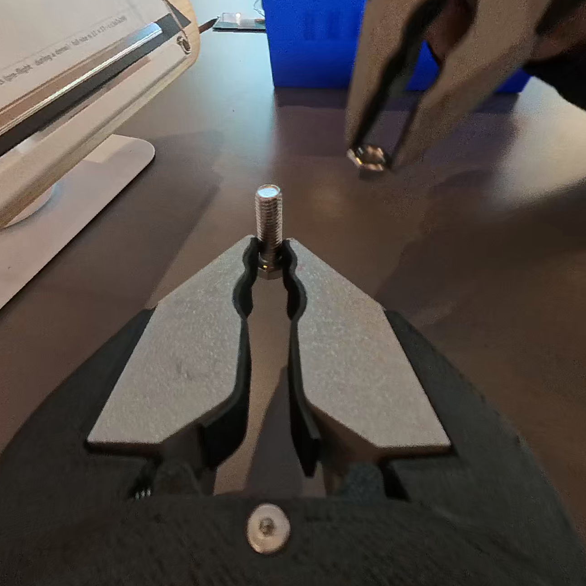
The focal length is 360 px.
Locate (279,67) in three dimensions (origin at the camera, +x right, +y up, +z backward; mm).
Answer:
(-17, 245, -378)

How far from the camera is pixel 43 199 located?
26.2 centimetres

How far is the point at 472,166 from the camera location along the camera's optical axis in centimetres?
30.9

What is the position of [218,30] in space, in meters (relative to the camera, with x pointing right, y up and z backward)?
(-0.114, 0.397, -0.519)

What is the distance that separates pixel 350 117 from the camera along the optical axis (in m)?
0.156

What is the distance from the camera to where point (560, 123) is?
35.4 centimetres

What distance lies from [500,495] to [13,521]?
7.4cm

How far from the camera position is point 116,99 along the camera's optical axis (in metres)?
0.185

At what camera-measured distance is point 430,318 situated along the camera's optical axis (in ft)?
0.706

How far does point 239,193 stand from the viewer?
0.283 metres

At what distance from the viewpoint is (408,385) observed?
7.8 centimetres

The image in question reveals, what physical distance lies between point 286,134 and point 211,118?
8.3 centimetres

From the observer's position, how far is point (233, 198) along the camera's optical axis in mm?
280

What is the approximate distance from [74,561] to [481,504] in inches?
2.30

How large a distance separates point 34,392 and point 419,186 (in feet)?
0.956

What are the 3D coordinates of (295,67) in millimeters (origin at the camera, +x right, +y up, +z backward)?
(0, 243, -377)
